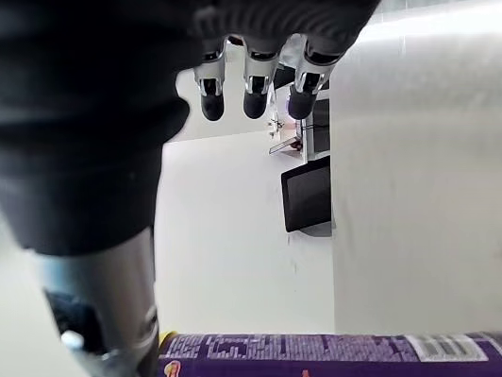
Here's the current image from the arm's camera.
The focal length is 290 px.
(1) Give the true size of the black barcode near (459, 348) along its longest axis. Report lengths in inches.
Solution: 1.3
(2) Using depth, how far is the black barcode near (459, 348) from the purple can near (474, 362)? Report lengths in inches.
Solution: 0.4
